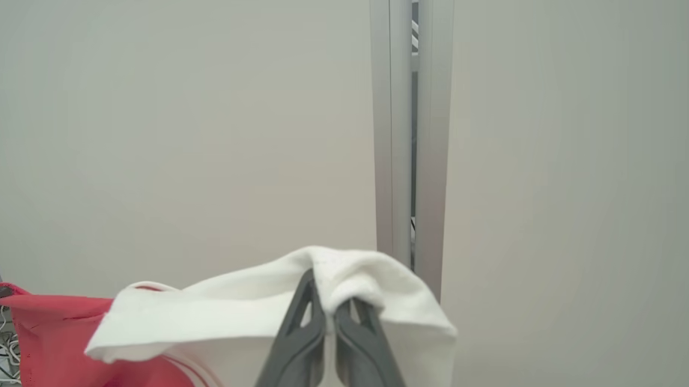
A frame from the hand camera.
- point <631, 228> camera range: 35.0 centimetres
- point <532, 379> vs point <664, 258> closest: Point <664, 258>
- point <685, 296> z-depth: 33.6 centimetres
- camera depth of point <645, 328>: 35.2 centimetres
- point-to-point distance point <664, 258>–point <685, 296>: 4.1 centimetres
